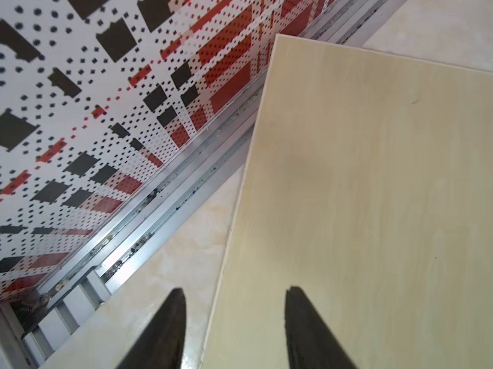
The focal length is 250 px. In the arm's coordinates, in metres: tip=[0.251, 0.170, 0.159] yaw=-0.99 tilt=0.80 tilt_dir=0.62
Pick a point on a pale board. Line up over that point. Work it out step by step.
Pale board: at (416, 210)
Spot straight below the gripper: (241, 272)
Offset right in the image ≈ 0.167 m
Offset up in the image ≈ 0.051 m
Image right, in the arm's axes = (cos(yaw), sin(yaw)) = (cos(-0.99), sin(-0.99)) = (0.549, -0.836)
Image up, in the arm's axes = (-sin(yaw), cos(yaw)) = (0.836, 0.549)
Move = offset right × image right + offset up × image up = 0.167 × (0.549, -0.836) + 0.051 × (0.836, 0.549) = (0.134, -0.112) m
Target = tip + move = (0.251, 0.170) + (0.134, -0.112) = (0.385, 0.058) m
Length of the move = √(0.134² + (-0.112)²) = 0.175 m
Lined up already (within 0.02 m)? 0.175 ≥ 0.02, so no
